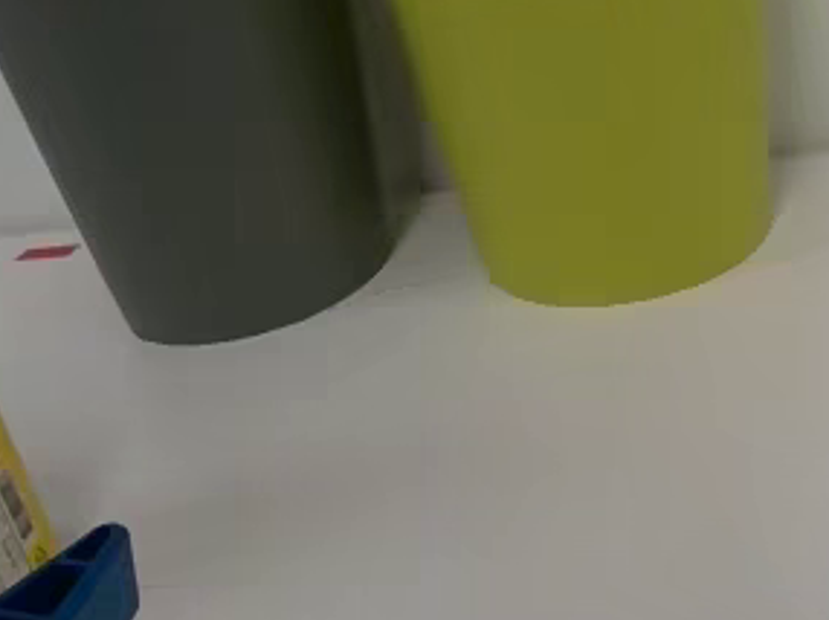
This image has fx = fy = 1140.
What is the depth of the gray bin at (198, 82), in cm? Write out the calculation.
Actual span ≈ 16.4 cm
Edge pixels: (39, 143), (359, 70)
Span in pixels = √((359 - 39)² + (143 - 70)²) = 328 px
Distance from the camera = focal length · actual span / span in pixels = 1140 · 16.4 / 328 = 57.0 cm
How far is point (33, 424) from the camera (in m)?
0.555
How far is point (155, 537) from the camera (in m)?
0.450
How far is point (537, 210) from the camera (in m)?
0.550
